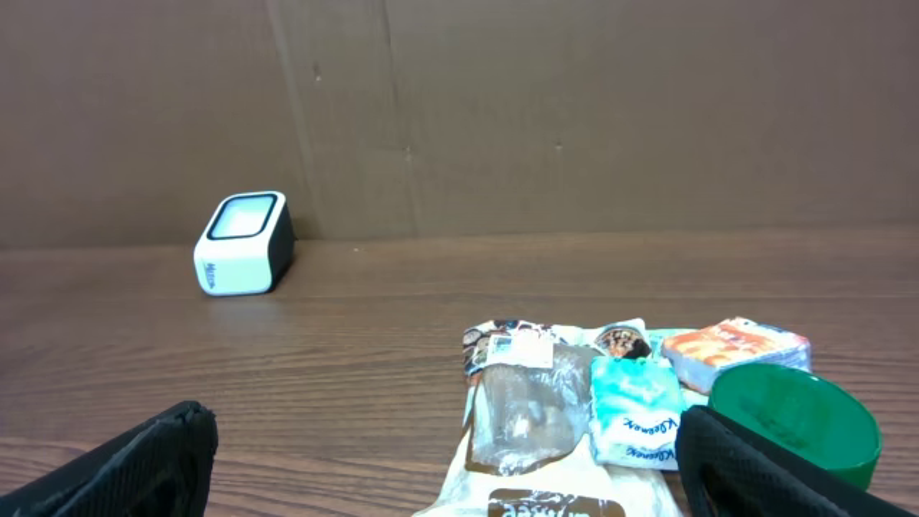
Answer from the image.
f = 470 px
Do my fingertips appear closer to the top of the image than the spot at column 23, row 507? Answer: yes
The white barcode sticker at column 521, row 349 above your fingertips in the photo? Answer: yes
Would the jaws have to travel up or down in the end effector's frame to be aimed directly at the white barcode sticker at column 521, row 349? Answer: down
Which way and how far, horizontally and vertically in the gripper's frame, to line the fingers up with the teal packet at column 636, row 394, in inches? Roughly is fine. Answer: right: 4 in, then down: 5 in
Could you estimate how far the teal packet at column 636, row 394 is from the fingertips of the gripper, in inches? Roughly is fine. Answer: approximately 8 in
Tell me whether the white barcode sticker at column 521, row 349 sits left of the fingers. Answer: no
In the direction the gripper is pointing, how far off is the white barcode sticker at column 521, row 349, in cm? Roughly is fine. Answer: approximately 22 cm
